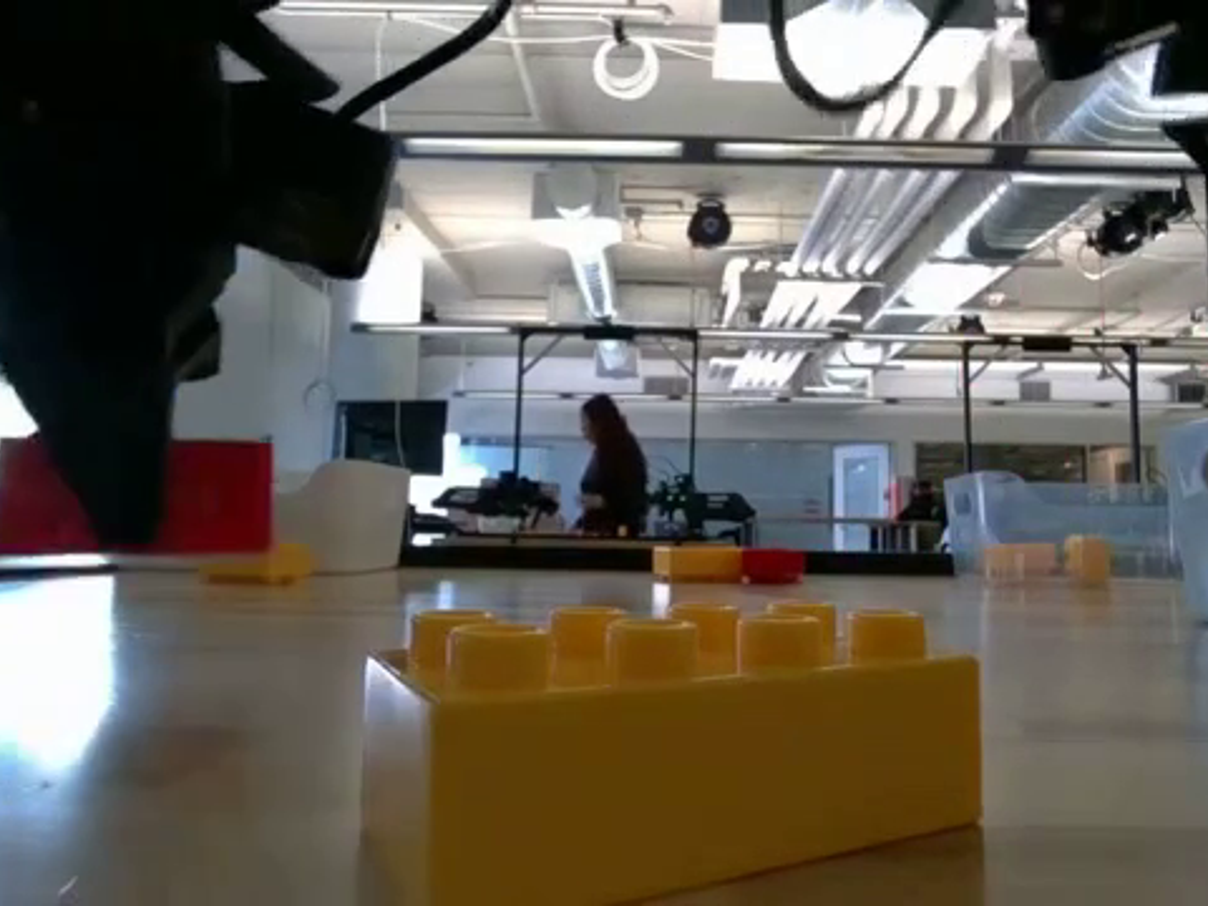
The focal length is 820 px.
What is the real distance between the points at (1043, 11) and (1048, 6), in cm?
0.2
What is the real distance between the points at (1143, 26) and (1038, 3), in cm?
3.7
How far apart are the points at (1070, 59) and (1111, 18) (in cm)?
2.7
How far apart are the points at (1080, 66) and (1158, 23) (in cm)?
2.7
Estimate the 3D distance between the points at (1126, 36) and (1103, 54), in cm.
0.8
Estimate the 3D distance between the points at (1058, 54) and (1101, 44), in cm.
1.5
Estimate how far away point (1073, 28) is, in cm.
28.8
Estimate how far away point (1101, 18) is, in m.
0.283
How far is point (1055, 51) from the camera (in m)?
0.310
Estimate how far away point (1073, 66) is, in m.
0.308
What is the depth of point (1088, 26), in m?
0.285
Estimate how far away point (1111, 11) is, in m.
0.280
